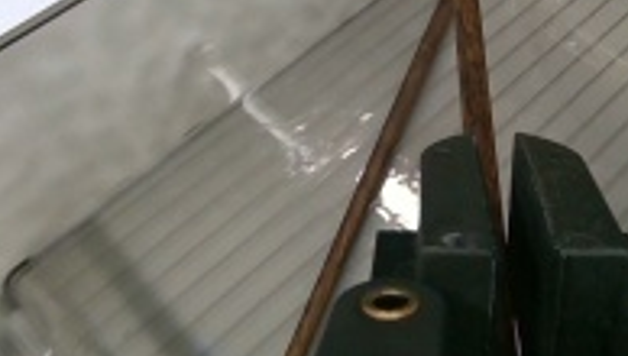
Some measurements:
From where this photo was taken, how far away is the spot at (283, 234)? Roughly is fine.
Roughly 23 centimeters

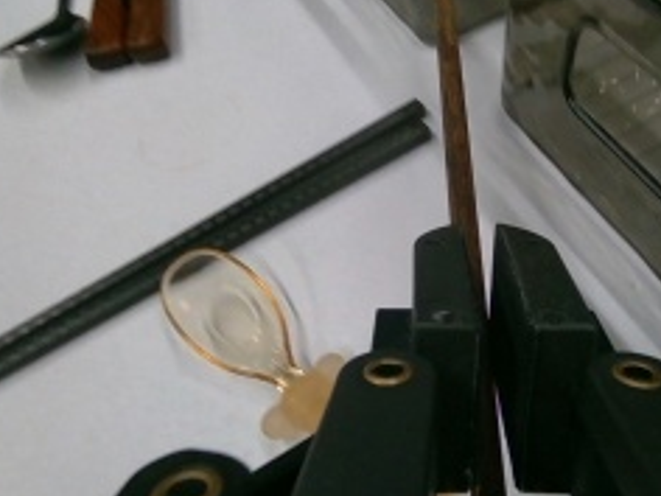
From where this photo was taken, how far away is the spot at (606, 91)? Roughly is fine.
Roughly 15 centimeters

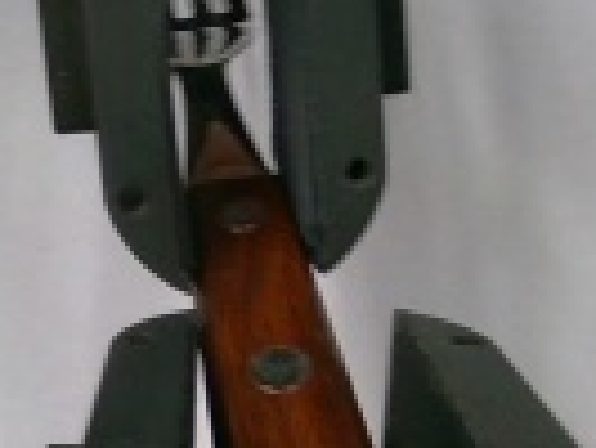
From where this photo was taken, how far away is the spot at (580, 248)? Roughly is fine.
Roughly 19 centimeters

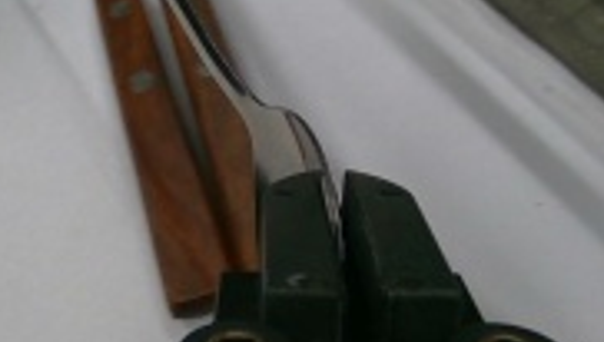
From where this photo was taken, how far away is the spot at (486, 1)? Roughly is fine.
Roughly 20 centimeters

